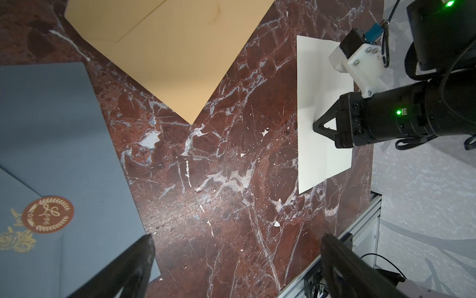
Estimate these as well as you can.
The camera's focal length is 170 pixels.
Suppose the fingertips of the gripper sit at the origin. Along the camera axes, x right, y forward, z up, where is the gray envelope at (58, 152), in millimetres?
[-148, 43, 47]
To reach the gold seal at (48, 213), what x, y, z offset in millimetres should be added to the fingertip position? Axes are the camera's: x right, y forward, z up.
[-158, 44, -1]
